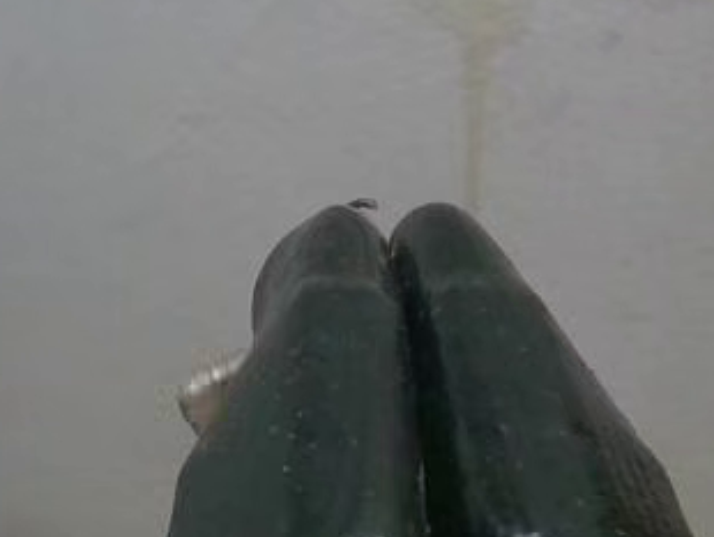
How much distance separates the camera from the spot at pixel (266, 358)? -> Maybe 0.070 m.
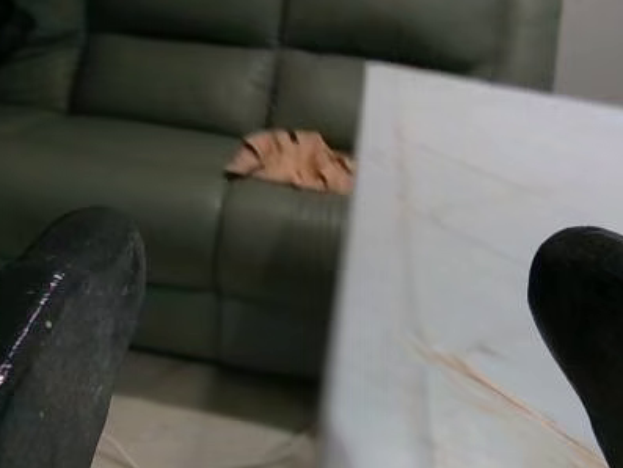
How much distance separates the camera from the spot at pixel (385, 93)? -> Maybe 0.730 m.
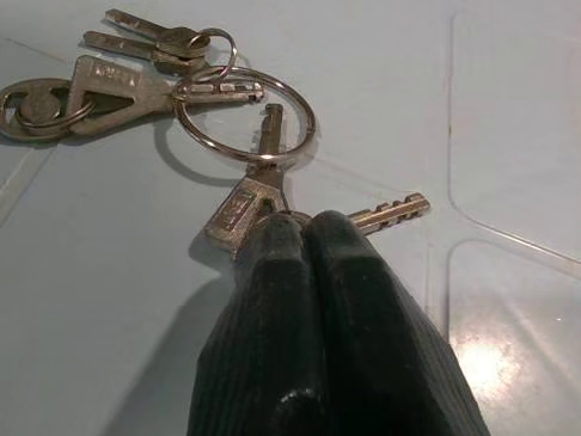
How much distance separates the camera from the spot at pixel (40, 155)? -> Maybe 0.119 m.
